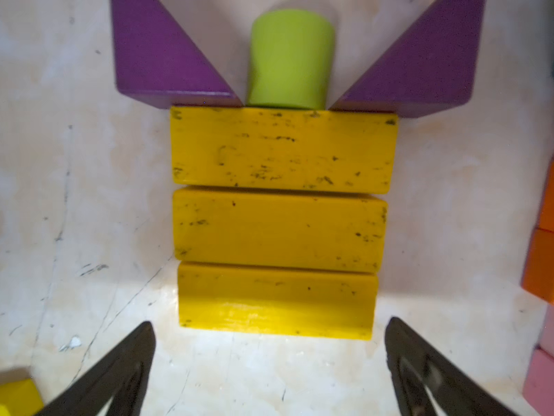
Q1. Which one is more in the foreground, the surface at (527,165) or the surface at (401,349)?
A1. the surface at (401,349)

